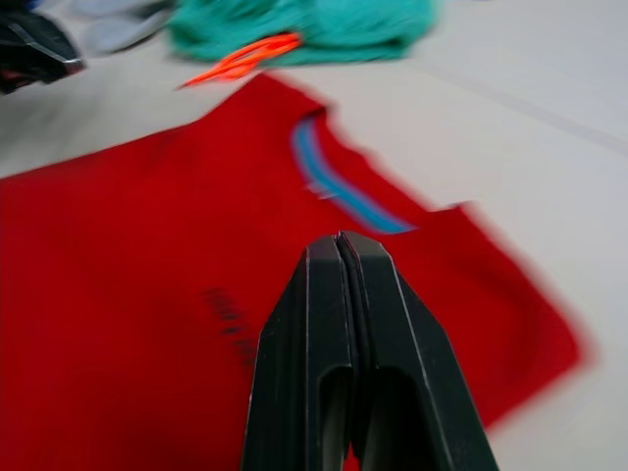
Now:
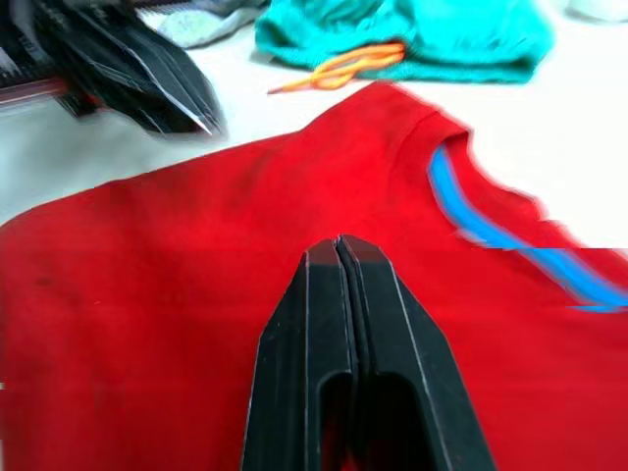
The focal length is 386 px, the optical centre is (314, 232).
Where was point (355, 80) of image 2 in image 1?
[255, 69]
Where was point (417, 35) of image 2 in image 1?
[309, 24]
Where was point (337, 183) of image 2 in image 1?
[210, 157]
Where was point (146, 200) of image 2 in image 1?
[60, 184]
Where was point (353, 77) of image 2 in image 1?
[253, 66]
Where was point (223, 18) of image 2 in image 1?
[142, 21]
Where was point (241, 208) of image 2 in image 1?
[133, 183]
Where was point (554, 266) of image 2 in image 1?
[365, 201]
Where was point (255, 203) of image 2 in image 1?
[144, 178]
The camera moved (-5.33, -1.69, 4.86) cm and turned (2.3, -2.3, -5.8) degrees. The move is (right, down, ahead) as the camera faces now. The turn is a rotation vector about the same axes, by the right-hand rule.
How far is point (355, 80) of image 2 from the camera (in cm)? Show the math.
Same point in image 1: (255, 69)
Lens distortion: small
Without the rotation = (255, 69) rotated by (-2.3, 2.3, 5.8) degrees = (287, 83)
Disparity in x = 287 − 355 = -68 px
Pixels from centre = 287 − 314 = -27 px
Depth = (focal length × move right − pixels from centre × move ahead) ÷ disparity = (386 × (-5.33) − (-27) × 4.86) ÷ (-68) = (-2057.38 − (-131.22)) ÷ (-68) = -1926.16 ÷ (-68) = 28.3 cm
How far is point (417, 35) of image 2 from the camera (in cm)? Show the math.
Same point in image 1: (309, 24)
Lens distortion: small
Without the rotation = (309, 24) rotated by (-2.3, 2.3, 5.8) degrees = (344, 45)
Disparity in x = 344 − 417 = -73 px
Pixels from centre = 344 − 314 = 30 px
Depth = (focal length × move right − pixels from centre × move ahead) ÷ disparity = (386 × (-5.33) − 30 × 4.86) ÷ (-73) = (-2057.38 − 145.8) ÷ (-73) = -2203.18 ÷ (-73) = 30.2 cm
